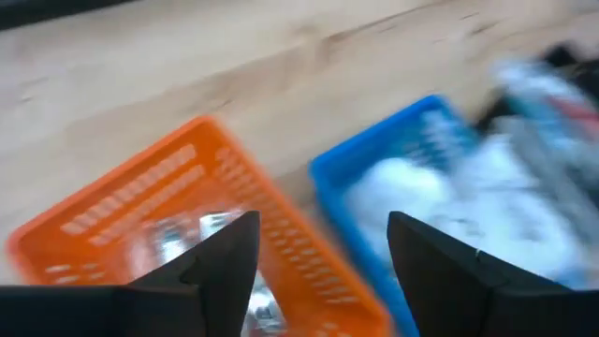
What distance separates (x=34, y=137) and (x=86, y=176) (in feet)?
0.158

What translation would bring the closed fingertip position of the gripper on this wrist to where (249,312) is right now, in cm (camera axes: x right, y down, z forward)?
(-4.1, 6.3, 6.7)

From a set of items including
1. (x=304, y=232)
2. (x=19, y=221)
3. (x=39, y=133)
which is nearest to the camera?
(x=304, y=232)

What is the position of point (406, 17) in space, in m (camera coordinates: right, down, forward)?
(0.111, -0.162, 0.317)

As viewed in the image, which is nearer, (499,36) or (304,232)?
(304,232)

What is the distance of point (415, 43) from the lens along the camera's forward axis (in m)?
0.306

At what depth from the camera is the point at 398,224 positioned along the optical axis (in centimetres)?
9.6

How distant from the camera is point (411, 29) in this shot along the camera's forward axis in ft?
1.023

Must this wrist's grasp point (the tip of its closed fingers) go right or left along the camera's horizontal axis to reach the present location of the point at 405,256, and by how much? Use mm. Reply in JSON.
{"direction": "right", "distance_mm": 21}

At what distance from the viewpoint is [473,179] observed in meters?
0.199

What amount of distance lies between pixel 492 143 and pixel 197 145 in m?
0.196

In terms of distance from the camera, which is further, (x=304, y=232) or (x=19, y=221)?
(x=19, y=221)

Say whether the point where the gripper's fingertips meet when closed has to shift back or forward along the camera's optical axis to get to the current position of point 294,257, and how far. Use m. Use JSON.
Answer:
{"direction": "forward", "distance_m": 0.084}

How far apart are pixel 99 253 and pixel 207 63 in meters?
0.166

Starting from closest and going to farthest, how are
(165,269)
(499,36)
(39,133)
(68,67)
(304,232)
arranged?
(165,269)
(304,232)
(39,133)
(68,67)
(499,36)

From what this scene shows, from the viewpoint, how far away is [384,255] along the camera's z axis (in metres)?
0.194

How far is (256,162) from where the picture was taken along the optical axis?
0.766ft

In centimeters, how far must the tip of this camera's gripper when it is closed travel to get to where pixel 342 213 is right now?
9.0

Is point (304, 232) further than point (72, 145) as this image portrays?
No

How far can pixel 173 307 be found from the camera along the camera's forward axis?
1.81 inches

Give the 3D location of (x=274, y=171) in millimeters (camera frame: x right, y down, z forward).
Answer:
(-21, 0, 233)

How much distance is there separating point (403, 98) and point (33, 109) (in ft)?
0.973

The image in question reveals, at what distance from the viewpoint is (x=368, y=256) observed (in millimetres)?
189

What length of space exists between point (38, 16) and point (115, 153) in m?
0.132

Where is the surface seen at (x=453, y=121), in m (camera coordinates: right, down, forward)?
(0.114, -0.038, 0.225)

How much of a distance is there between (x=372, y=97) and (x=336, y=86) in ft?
0.114

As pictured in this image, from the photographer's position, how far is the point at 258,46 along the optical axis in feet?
0.893
